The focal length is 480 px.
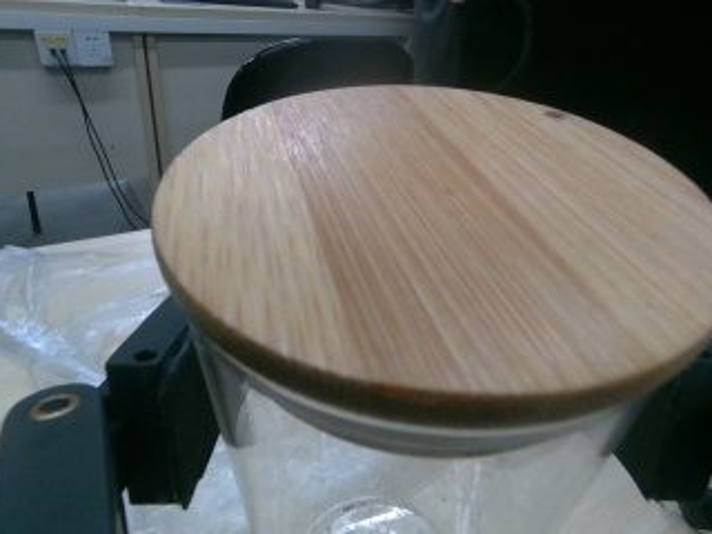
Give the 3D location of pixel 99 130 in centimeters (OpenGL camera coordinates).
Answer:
(-75.0, 39.9, -139.4)

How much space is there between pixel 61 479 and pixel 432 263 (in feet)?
0.156

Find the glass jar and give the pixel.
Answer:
[414,490]

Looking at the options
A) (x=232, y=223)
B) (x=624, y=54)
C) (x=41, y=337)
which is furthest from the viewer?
(x=624, y=54)

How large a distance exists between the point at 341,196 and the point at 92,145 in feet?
5.199

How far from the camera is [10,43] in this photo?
1.191 meters

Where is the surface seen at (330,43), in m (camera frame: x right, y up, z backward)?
(-0.050, 0.432, -0.929)

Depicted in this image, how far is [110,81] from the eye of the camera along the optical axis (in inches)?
53.06

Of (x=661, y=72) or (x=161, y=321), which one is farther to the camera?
(x=661, y=72)

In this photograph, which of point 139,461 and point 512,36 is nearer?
point 139,461

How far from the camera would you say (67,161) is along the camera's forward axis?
139.3 centimetres

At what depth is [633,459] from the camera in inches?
3.11

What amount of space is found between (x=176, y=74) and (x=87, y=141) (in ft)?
1.072

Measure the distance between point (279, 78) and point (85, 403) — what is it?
992mm

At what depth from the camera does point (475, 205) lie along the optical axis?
0.066 m

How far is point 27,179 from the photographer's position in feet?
4.466

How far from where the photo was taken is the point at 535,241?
0.060m

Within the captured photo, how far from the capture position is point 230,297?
0.051 meters
